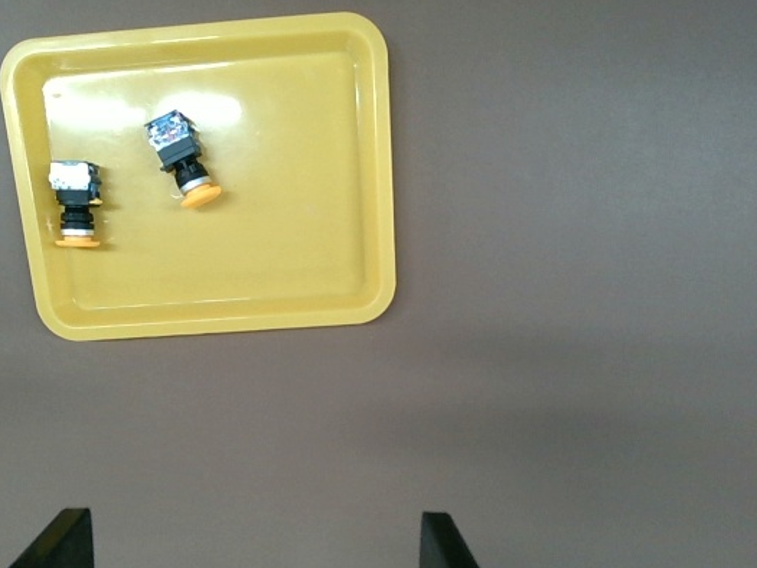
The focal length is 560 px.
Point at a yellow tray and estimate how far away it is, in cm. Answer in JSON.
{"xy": [284, 95], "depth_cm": 50.3}
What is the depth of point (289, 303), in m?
0.538
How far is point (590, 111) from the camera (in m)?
0.496
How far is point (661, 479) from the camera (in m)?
0.565
